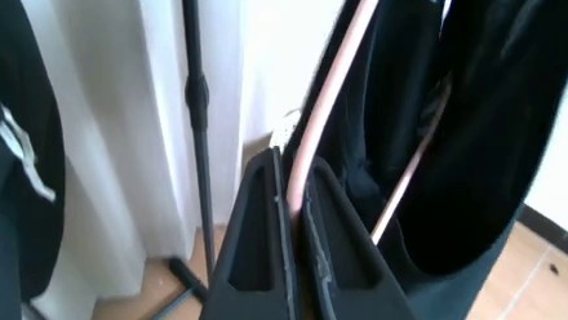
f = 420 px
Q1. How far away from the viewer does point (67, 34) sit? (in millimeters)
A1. roughly 636 millimeters

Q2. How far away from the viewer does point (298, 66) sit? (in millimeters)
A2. roughly 1028 millimeters

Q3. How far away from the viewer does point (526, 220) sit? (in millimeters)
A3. roughly 1507 millimeters

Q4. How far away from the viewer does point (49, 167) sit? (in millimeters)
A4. roughly 510 millimeters

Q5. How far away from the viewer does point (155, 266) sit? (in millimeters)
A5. roughly 1279 millimeters

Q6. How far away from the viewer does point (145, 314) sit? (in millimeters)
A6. roughly 1173 millimeters

